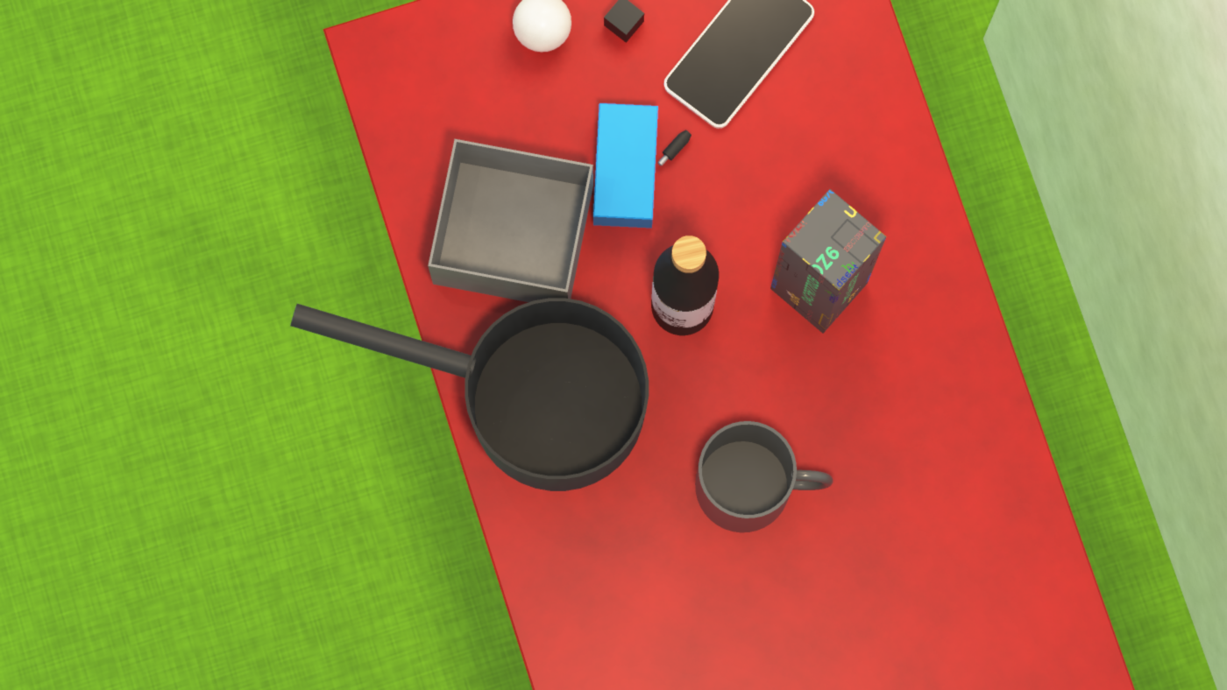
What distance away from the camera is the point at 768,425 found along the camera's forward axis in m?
2.79

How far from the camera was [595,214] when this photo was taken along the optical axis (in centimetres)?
289.3

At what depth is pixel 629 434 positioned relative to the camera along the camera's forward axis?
2.89 m

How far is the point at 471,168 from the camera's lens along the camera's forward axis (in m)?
2.94

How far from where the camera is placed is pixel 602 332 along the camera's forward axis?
2892 millimetres

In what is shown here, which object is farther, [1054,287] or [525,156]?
[1054,287]

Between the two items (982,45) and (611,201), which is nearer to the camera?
(611,201)

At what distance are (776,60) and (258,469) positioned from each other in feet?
3.64

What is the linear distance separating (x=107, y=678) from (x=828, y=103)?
4.287 ft

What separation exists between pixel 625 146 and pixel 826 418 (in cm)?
32.2

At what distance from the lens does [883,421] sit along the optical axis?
2.90 meters

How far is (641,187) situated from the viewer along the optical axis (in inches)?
114.08

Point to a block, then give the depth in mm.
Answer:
(625,165), 2902 mm

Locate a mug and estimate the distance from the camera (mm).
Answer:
(749, 476), 2880 mm

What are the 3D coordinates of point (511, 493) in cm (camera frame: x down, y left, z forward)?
(14.0, 9.7, 288.0)

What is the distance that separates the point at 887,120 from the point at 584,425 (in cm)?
42.0

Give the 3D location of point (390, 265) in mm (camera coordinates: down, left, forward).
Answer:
(-100, 281, 3831)

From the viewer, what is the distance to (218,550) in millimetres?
3763
